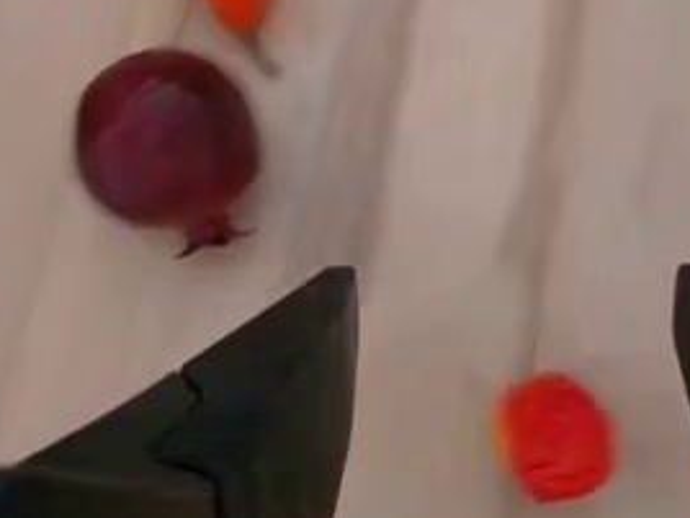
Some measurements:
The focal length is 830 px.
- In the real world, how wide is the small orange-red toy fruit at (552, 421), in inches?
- about 1.0 inches
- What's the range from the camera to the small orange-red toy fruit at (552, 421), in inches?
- about 7.5 inches
